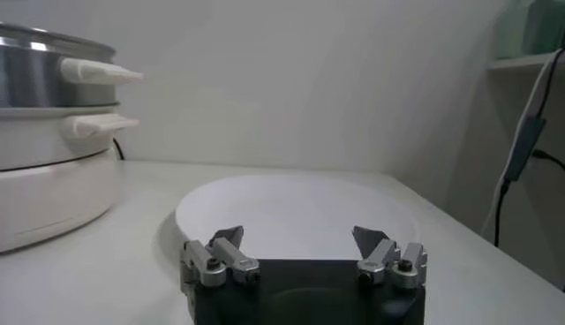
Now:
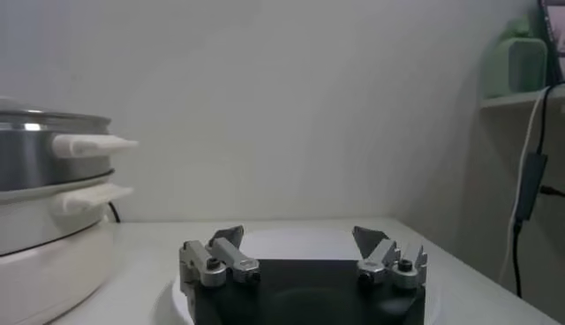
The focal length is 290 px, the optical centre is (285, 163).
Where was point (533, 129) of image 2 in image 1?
[537, 92]
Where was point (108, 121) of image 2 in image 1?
[113, 52]
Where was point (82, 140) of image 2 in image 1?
[89, 65]
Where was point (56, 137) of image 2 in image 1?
[64, 60]
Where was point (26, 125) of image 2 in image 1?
[33, 44]
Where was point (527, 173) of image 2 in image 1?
[522, 136]
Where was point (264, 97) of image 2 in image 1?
[269, 42]
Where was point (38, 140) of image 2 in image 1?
[45, 61]
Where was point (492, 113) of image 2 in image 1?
[499, 75]
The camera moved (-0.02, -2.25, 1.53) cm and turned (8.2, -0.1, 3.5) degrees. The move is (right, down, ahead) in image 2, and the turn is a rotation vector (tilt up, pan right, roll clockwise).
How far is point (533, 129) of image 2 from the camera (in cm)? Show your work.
Same point in image 1: (537, 92)
Lens distortion: small
Corrected for the turn = (537, 92) rotated by (-8.2, 0.1, -3.5) degrees = (527, 120)
Disparity in y = 120 − 129 = -9 px, too small to triangulate
Estimated depth ≈ 62.6 cm
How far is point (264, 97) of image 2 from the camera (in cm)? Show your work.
Same point in image 1: (269, 42)
Lens distortion: small
Corrected for the turn = (269, 42) rotated by (-8.2, 0.1, -3.5) degrees = (264, 89)
Disparity in y = 89 − 97 = -8 px, too small to triangulate
Estimated depth ≈ 66.9 cm
